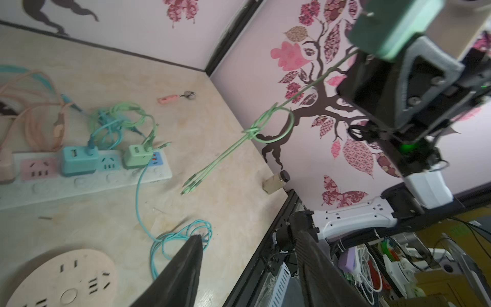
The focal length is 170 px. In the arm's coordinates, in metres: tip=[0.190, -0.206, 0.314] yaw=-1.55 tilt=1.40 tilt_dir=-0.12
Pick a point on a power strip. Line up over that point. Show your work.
Power strip: at (79, 183)
Spot straight below the gripper: below the image
Error right in the image: about -0.130 m
Error up in the image: about 0.137 m
Image right, in the arm's axes = (cos(yaw), sin(yaw)) = (cos(-1.55), sin(-1.55)) = (0.021, -1.000)
Image up, in the arm's axes = (-sin(yaw), cos(yaw)) = (1.000, 0.021)
Move = error right * image right + error up * image up = -0.130 * (0.021, -1.000) + 0.137 * (1.000, 0.021) = (0.134, 0.133) m
New position = tip + move = (0.190, -0.206) + (0.134, 0.133) = (0.324, -0.073) m
Distance to move = sqrt(0.134^2 + 0.133^2) = 0.189 m
Lined up already (within 0.02 m)? 0.189 >= 0.02, so no
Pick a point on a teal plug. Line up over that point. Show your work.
Teal plug: at (78, 159)
Spot straight below the gripper: below the image
Error right in the image: about -0.143 m
Error up in the image: about 0.145 m
Image right, in the arm's axes = (cos(yaw), sin(yaw)) = (cos(-1.55), sin(-1.55)) = (0.021, -1.000)
Image up, in the arm's axes = (-sin(yaw), cos(yaw)) = (1.000, 0.021)
Move = error right * image right + error up * image up = -0.143 * (0.021, -1.000) + 0.145 * (1.000, 0.021) = (0.142, 0.146) m
New position = tip + move = (0.190, -0.206) + (0.142, 0.146) = (0.332, -0.060) m
Distance to move = sqrt(0.142^2 + 0.146^2) = 0.204 m
Lined up already (within 0.02 m)? 0.204 >= 0.02, so no
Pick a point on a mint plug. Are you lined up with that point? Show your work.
Mint plug: at (137, 159)
Spot straight below the gripper: below the image
Error right in the image: about -0.079 m
Error up in the image: about 0.199 m
Image right, in the arm's axes = (cos(yaw), sin(yaw)) = (cos(-1.55), sin(-1.55)) = (0.021, -1.000)
Image up, in the arm's axes = (-sin(yaw), cos(yaw)) = (1.000, 0.021)
Move = error right * image right + error up * image up = -0.079 * (0.021, -1.000) + 0.199 * (1.000, 0.021) = (0.197, 0.083) m
New position = tip + move = (0.190, -0.206) + (0.197, 0.083) = (0.387, -0.123) m
Distance to move = sqrt(0.197^2 + 0.083^2) = 0.214 m
Lined up (within 0.02 m)? 0.214 >= 0.02, so no
